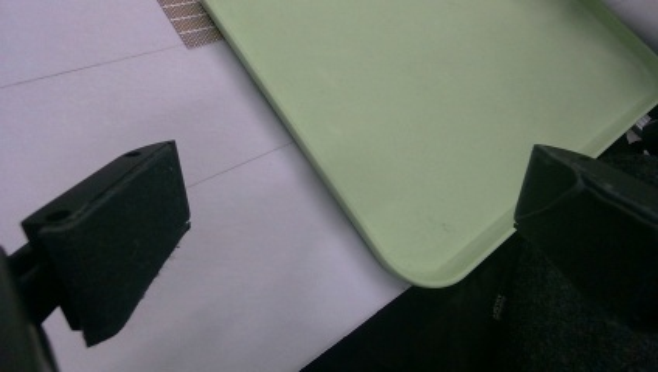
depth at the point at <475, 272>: 0.254 meters
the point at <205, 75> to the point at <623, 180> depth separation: 0.140 meters
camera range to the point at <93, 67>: 0.189 meters
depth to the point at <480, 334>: 0.239 meters
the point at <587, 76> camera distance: 0.306 meters
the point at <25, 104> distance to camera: 0.170 meters
